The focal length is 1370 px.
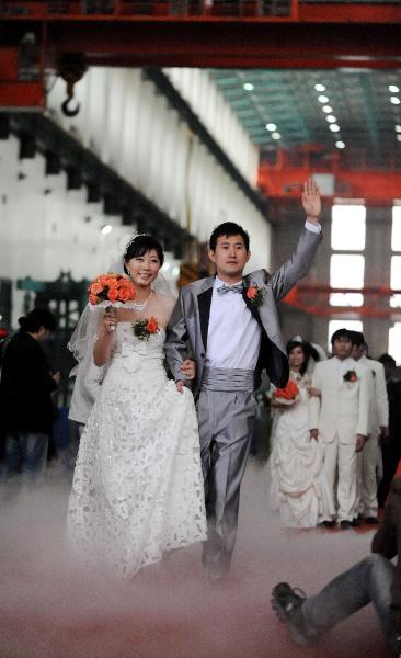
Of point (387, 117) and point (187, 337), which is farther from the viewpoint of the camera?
point (387, 117)

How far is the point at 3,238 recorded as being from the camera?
18625 millimetres

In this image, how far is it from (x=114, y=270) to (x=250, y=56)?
674cm

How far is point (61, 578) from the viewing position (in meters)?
6.41

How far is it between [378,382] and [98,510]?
226 inches

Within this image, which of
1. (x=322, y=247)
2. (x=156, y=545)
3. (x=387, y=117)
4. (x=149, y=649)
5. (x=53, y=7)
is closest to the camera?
(x=149, y=649)

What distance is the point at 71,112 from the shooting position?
1575 cm

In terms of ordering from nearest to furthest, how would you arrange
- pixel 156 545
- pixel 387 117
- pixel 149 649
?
pixel 149 649 < pixel 156 545 < pixel 387 117

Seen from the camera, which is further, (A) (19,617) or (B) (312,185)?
(B) (312,185)

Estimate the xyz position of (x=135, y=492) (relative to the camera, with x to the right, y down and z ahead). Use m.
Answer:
(-0.31, 0.77, 6.46)

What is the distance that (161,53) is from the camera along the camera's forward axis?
573 inches

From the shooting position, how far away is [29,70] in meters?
14.0

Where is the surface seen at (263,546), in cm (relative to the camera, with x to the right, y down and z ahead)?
(37, 129, 812)

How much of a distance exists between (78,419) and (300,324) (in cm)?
3454

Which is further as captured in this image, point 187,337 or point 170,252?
point 170,252

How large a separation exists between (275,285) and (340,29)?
8.18m

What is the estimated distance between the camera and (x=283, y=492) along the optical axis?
35.6ft

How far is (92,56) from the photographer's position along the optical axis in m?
14.8

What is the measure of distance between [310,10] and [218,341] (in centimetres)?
818

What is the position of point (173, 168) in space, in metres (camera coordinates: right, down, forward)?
(-0.57, -3.40, 28.94)

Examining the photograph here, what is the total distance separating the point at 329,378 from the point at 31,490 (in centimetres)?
316

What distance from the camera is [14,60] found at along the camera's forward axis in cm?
1400

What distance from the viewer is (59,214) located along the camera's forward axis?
21.0 m
